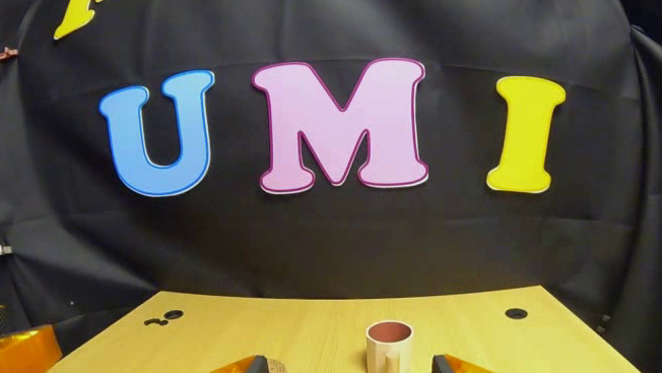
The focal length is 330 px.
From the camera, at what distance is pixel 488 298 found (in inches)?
27.21

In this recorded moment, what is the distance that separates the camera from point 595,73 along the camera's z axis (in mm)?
584

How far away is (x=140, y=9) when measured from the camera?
0.62 metres

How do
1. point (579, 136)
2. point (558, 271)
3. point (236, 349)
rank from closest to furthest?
1. point (236, 349)
2. point (579, 136)
3. point (558, 271)

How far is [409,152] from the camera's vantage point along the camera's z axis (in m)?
0.68

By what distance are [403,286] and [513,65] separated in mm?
657

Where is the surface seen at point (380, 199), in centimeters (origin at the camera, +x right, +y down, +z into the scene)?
(10.7, 3.2, 70.2)

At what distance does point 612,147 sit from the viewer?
61.1 centimetres

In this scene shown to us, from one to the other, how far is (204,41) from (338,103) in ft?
1.17

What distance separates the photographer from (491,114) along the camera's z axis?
0.65m

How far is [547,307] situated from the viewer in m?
0.58

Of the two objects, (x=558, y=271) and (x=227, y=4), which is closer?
(x=227, y=4)

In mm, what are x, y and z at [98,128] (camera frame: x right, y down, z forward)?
(-604, -186, 681)

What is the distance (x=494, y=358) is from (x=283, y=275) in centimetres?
53.0

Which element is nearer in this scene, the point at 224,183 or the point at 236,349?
the point at 236,349

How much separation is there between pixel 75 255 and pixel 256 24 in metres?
0.84

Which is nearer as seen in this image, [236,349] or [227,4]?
[236,349]

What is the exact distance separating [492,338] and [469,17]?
77.9 centimetres

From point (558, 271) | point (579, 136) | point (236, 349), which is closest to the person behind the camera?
point (236, 349)

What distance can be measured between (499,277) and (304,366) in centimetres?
53.7

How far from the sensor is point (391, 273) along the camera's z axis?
74.3 centimetres

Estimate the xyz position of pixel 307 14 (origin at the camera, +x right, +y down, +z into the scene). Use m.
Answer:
(-0.057, -0.430, 0.626)

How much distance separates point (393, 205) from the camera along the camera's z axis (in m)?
0.70
